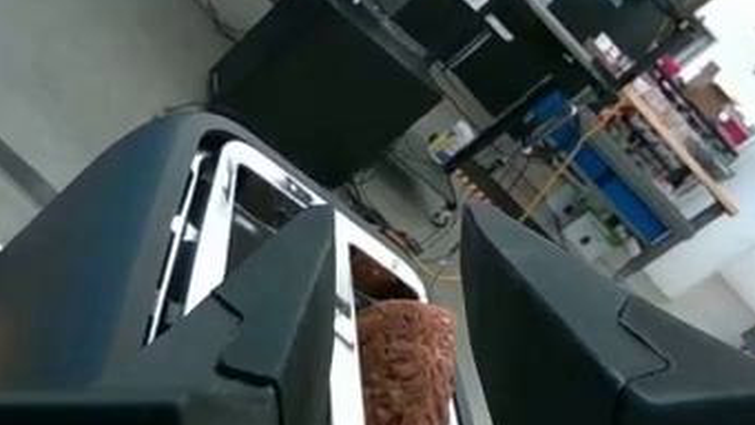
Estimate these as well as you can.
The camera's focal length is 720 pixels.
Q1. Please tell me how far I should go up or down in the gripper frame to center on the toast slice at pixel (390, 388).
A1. Down: 8.3 cm.

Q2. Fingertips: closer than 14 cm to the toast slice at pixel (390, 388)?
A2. Yes.

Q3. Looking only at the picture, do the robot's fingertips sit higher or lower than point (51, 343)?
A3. Higher.

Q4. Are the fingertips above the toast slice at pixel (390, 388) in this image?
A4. Yes.

